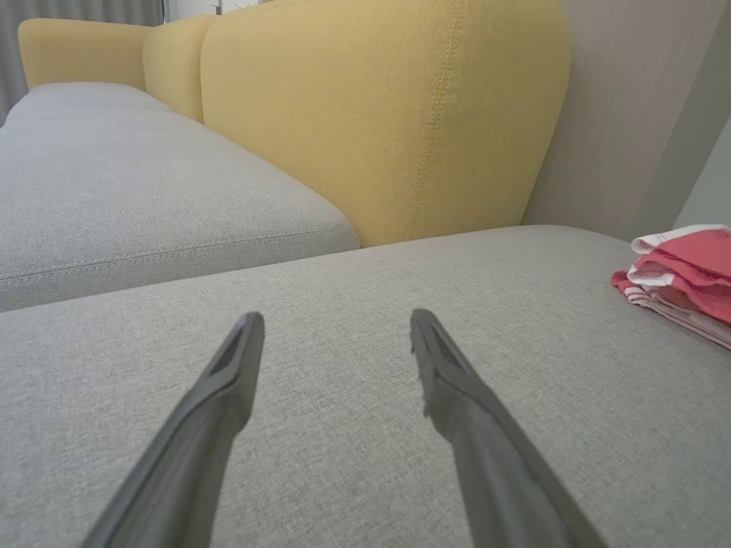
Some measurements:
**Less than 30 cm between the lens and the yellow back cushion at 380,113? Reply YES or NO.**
NO.

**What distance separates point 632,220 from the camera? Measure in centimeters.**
Roughly 61.9 cm from the viewpoint.

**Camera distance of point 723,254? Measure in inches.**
The camera is 11.5 in from point 723,254.

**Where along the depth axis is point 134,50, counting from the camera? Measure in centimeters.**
207.4 cm, roughly.

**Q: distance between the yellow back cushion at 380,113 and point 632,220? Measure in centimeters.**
My estimate is 43.3 cm.

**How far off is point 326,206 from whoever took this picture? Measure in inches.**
23.1 in, roughly.

